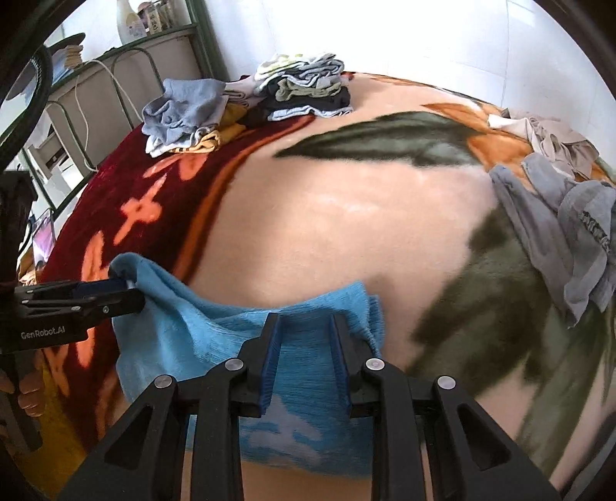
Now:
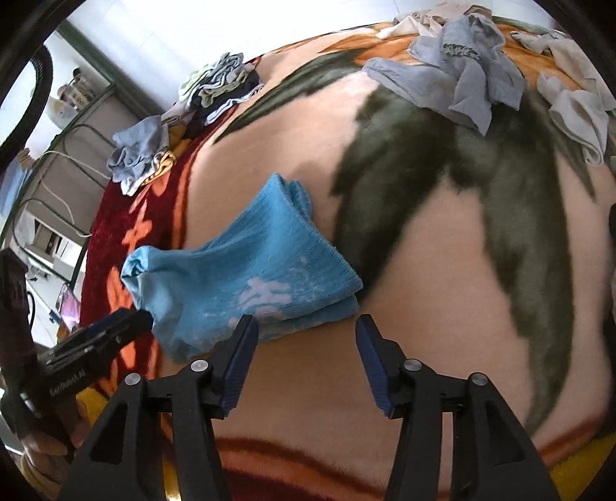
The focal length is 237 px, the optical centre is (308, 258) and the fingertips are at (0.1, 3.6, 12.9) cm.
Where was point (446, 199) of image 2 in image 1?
[511, 389]
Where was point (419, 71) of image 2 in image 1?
[544, 215]
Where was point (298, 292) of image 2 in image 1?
[331, 454]
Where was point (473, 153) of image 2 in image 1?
[550, 342]
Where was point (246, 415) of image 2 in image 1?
out of view
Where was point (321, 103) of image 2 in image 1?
[432, 189]
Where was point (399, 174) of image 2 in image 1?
[487, 344]
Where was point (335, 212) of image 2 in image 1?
[409, 364]
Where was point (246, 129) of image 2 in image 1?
[326, 165]
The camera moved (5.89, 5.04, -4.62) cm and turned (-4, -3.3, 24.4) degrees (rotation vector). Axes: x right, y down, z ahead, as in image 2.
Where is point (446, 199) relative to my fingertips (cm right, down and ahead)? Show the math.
In image 1: (511, 389)
Lens distortion: too large to triangulate
Depth by eye ≈ 12.5 cm
Right of the camera ≈ 8.5 cm
Down from the camera ≈ -3.6 cm
Offset = (right, down, depth) − fingertips = (8.5, -3.6, 12.5) − (0.1, 3.6, 12.9) = (8.4, -7.2, -0.4) cm
Is that point where the fingertips would close? no
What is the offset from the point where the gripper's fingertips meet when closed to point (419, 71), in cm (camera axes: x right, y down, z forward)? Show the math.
In image 1: (544, 215)
Lens distortion: too large to triangulate
Depth by eye ≈ 14.2 cm
Right of the camera ≈ 9.7 cm
Down from the camera ≈ -16.3 cm
Offset = (right, down, depth) − fingertips = (9.7, -16.3, 14.2) − (0.1, 3.6, 12.9) = (9.6, -19.9, 1.3) cm
Is that point where the fingertips would close? no
